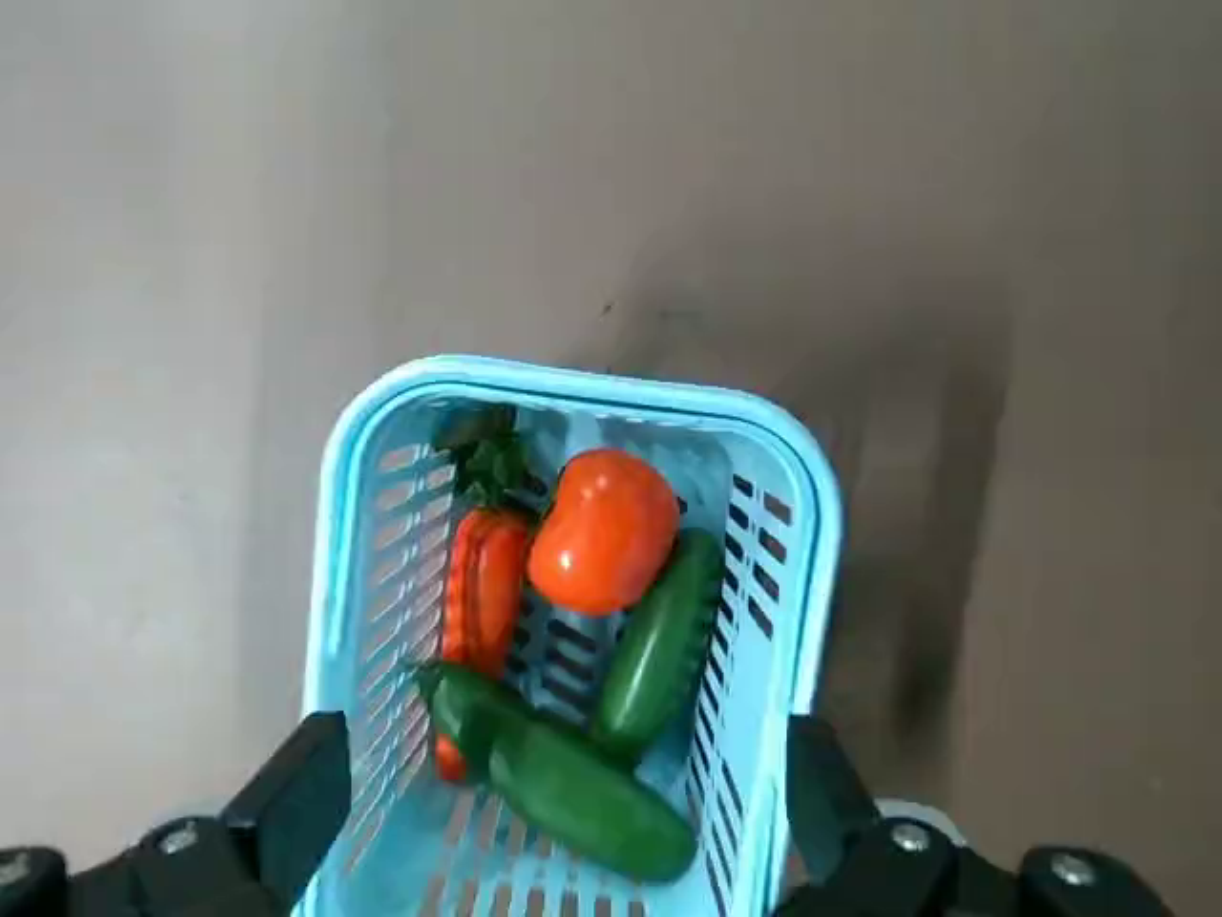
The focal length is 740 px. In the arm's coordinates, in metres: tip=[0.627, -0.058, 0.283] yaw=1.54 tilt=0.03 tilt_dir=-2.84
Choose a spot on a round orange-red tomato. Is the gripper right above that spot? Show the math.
Round orange-red tomato: pixel (602, 533)
Spot straight below the gripper: (600, 536)
Error right in the picture ≈ 0.001 m
Error up in the picture ≈ 0.001 m
Picture right, in the arm's axes = (cos(yaw), sin(yaw)) = (cos(1.54), sin(1.54)) = (0.031, 1.000)
Picture up, in the arm's axes = (-sin(yaw), cos(yaw)) = (-1.000, 0.031)
Move = error right × picture right + error up × picture up = 0.001 × (0.031, 1.000) + 0.001 × (-1.000, 0.031) = (-0.001, 0.001) m
Goal = tip + move = (0.627, -0.058) + (-0.001, 0.001) = (0.626, -0.057) m
Length of the move = √((-0.001)² + 0.001²) = 0.001 m
Lined up (within 0.02 m)? 0.001 < 0.02, so yes
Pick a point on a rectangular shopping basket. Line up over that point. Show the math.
Rectangular shopping basket: pixel (571, 383)
Spot straight below the gripper: (600, 536)
Error right in the picture ≈ -0.007 m
Error up in the picture ≈ 0.072 m
Picture right, in the arm's axes = (cos(yaw), sin(yaw)) = (cos(1.54), sin(1.54)) = (0.031, 1.000)
Picture up, in the arm's axes = (-sin(yaw), cos(yaw)) = (-1.000, 0.031)
Move = error right × picture right + error up × picture up = -0.007 × (0.031, 1.000) + 0.072 × (-1.000, 0.031) = (-0.072, -0.005) m
Goal = tip + move = (0.627, -0.058) + (-0.072, -0.005) = (0.555, -0.063) m
Length of the move = √((-0.072)² + (-0.005)²) = 0.072 m
Already lined up (within 0.02 m)? 0.072 ≥ 0.02, so no
